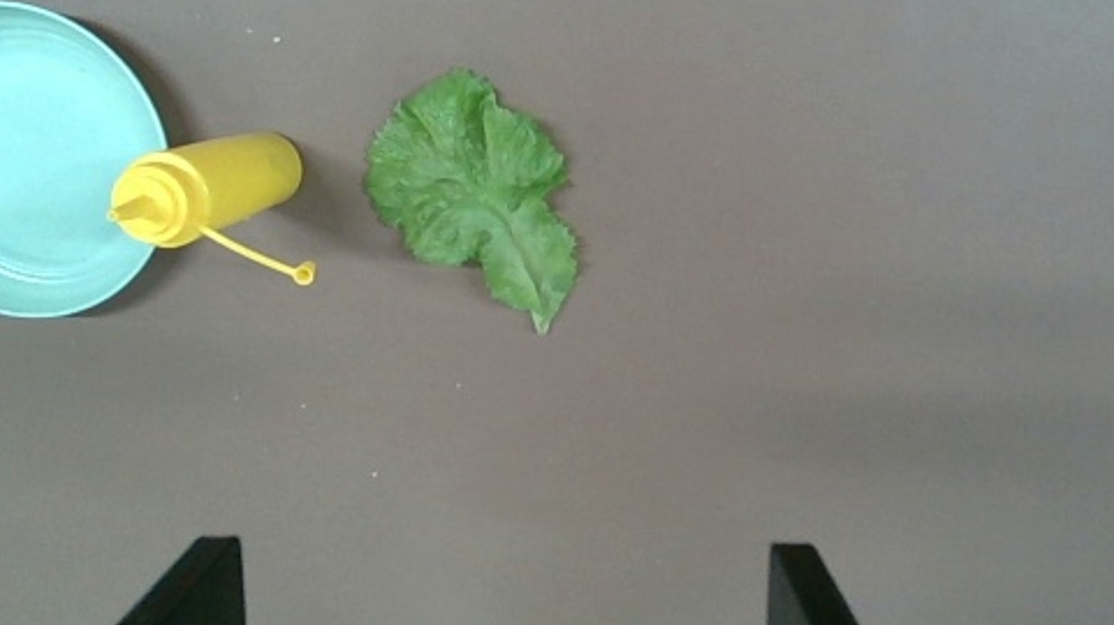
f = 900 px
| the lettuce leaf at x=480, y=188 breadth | 14 cm. |
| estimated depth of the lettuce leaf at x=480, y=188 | 56 cm. |
